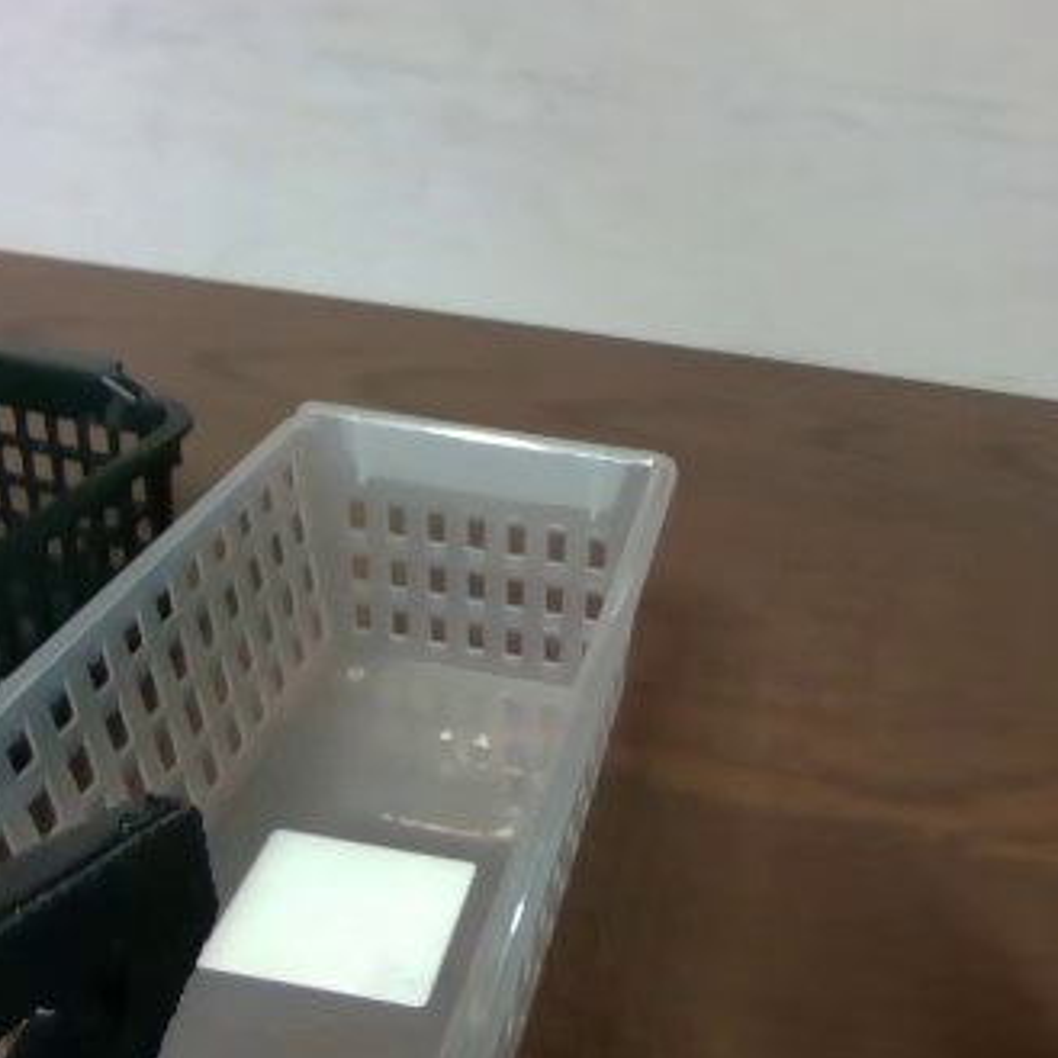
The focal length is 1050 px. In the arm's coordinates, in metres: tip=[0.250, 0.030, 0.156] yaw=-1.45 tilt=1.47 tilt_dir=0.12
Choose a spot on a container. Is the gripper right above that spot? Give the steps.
Container: at (345, 664)
Going straight down, the gripper lands: below the image
Offset right in the image: about -0.111 m
Offset up in the image: about 0.212 m
Image right, in the arm's axes = (cos(yaw), sin(yaw)) = (cos(-1.45), sin(-1.45)) = (0.121, -0.993)
Image up, in the arm's axes = (-sin(yaw), cos(yaw)) = (0.993, 0.121)
Move = offset right * image right + offset up * image up = -0.111 * (0.121, -0.993) + 0.212 * (0.993, 0.121) = (0.197, 0.136) m
Target = tip + move = (0.250, 0.030) + (0.197, 0.136) = (0.447, 0.166) m
Distance to move = sqrt(0.197^2 + 0.136^2) = 0.239 m
Lined up (within 0.02 m)? 0.239 >= 0.02, so no
